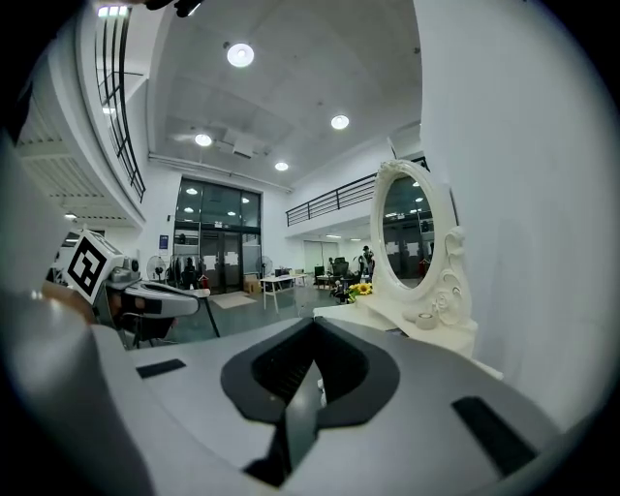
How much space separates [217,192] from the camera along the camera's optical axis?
4548mm

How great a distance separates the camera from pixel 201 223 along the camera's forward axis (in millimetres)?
4084

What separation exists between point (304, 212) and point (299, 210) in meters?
0.305

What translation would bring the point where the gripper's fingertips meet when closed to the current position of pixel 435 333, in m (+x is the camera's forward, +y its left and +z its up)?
(0.251, -0.403, -0.233)

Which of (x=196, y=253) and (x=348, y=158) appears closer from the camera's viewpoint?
(x=196, y=253)

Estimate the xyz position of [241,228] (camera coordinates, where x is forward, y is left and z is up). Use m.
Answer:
(5.103, 2.664, 0.663)

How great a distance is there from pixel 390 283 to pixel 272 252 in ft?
17.400

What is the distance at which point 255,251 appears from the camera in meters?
5.398

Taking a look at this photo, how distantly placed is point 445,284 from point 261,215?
19.547ft

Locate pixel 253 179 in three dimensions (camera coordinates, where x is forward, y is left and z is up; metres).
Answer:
(4.993, 2.254, 2.472)

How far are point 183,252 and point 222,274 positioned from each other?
1.420 m

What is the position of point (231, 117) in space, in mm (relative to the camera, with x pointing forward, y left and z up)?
(2933, 2251, 3492)

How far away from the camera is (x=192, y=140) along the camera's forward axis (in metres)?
3.032

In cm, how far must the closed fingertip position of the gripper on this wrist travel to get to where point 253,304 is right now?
401.3

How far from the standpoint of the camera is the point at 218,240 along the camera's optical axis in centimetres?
446.1

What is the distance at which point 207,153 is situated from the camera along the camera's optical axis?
3640 millimetres

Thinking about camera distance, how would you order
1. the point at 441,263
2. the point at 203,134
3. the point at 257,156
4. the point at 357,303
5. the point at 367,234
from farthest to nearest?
the point at 367,234 → the point at 257,156 → the point at 203,134 → the point at 357,303 → the point at 441,263

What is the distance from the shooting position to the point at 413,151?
336.3 centimetres

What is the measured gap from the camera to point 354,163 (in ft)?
14.458

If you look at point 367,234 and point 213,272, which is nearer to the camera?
point 213,272

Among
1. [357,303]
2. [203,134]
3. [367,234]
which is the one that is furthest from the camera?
[367,234]

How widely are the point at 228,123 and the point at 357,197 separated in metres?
4.386

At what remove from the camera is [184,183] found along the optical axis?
3706 millimetres

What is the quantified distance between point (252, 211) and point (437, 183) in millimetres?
5962

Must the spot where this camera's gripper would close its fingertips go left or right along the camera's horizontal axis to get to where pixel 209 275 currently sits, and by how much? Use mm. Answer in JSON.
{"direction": "left", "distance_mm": 3317}

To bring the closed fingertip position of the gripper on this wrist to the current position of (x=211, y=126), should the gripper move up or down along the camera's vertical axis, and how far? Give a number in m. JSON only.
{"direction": "up", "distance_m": 3.395}

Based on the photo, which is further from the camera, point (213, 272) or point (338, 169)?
point (338, 169)
